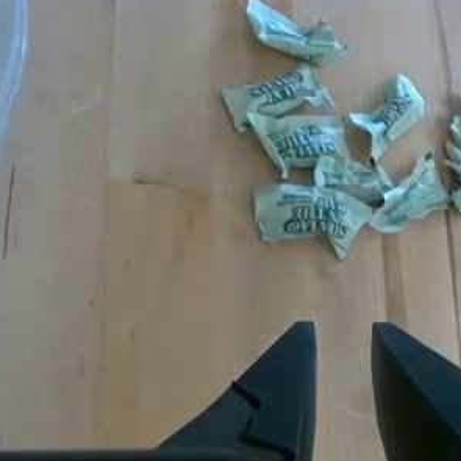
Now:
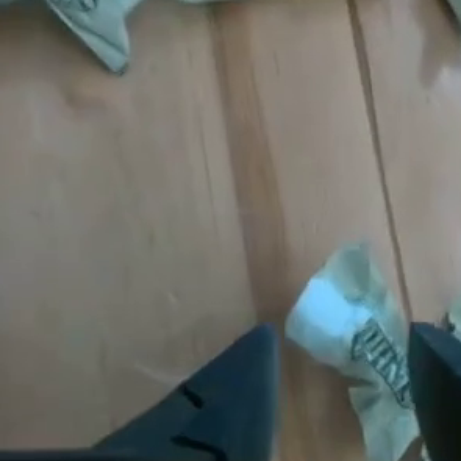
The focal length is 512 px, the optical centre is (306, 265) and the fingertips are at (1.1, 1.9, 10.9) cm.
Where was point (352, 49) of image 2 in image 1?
[446, 245]
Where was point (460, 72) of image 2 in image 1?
out of view
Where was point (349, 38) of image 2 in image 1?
[445, 239]
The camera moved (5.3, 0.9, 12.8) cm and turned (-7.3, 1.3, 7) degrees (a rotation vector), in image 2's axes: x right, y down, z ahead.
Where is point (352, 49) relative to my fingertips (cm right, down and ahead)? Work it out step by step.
Match in image 1: (446, 245)
Lens distortion: small
Without the rotation = (446, 245) rotated by (7.3, -1.3, -7) degrees = (428, 163)
Shift in y = 163 - 49 = 114 px
Pixels from centre = 163 - 265 = -102 px
Depth = (focal length * move down - pixels from centre * move ahead) / shift = (512 * 0.9 - (-102) * 12.8) / 114 = (460.8 - (-1305.6)) / 114 = 1766.4 / 114 = 15.5 cm
Right of the camera = (x - centre x) * depth / focal length = (352 - 306) * 15.5 / 512 = 1.4 cm
Down from the camera = (y - centre y) * depth / focal length = (49 - 265) * 15.5 / 512 = -6.5 cm
Offset = (right, down, depth) - fingertips = (1.4, -6.5, 15.5) - (1.1, 1.9, 10.9) = (0.3, -8.4, 4.6) cm
Between the fingers? no
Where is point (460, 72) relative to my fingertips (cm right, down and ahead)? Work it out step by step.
Match in image 1: out of view, so can't triangulate
Estimated depth: about 16.5 cm
Right of the camera = (x - centre x) * depth / focal length = (460 - 306) * 16.5 / 512 = 5.0 cm
Down from the camera = (y - centre y) * depth / focal length = (72 - 265) * 16.5 / 512 = -6.2 cm
Offset = (right, down, depth) - fingertips = (5.0, -6.2, 16.5) - (1.1, 1.9, 10.9) = (3.9, -8.1, 5.6) cm
Between the fingers? no
